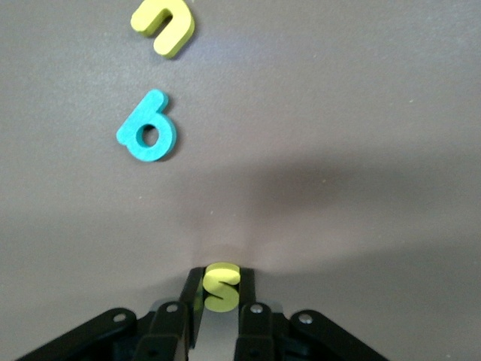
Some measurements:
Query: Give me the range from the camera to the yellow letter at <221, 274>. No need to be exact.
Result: 15 cm, roughly.
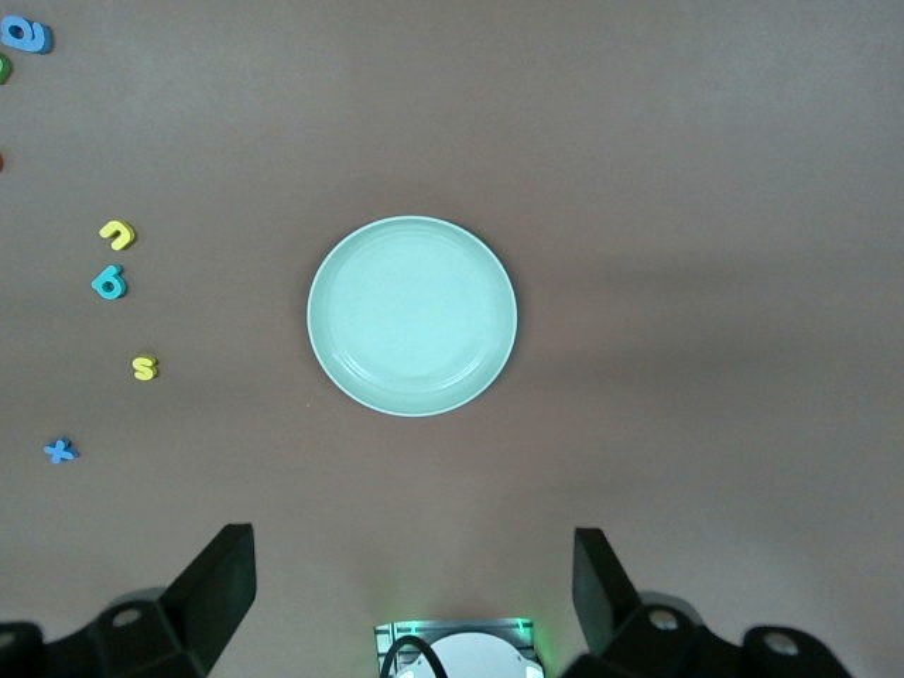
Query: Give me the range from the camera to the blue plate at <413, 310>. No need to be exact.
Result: 54 cm, roughly.
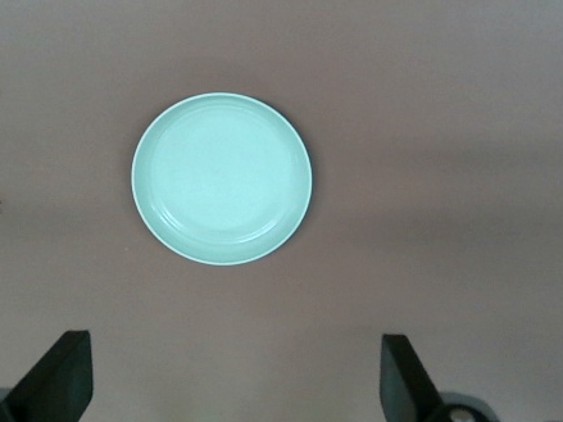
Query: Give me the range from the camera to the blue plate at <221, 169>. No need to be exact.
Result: 57 cm, roughly.
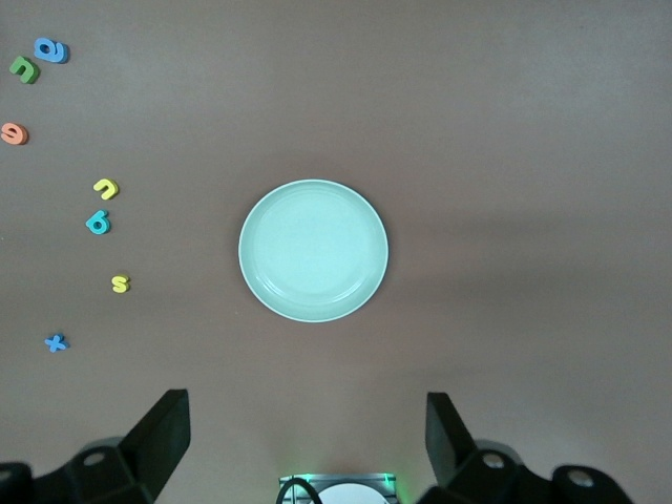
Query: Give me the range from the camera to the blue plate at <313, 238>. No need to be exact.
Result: 56 cm, roughly.
